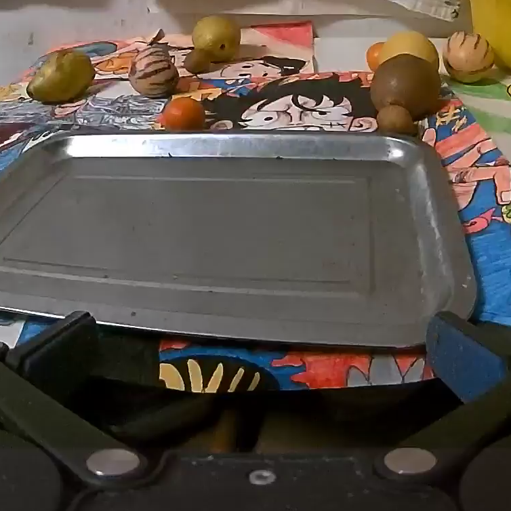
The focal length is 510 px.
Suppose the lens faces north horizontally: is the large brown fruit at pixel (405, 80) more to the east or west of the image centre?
East.
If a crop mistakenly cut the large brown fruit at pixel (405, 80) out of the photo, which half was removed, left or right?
Right.
